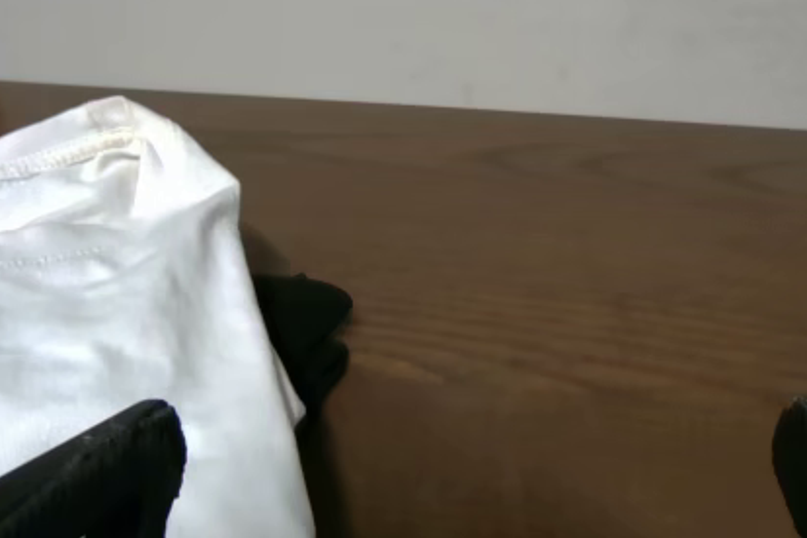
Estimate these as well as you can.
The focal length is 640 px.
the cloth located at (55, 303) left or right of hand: Left
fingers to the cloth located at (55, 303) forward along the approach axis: 0.10 m
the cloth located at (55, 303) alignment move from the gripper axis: 0.14 m left, 0.05 m down
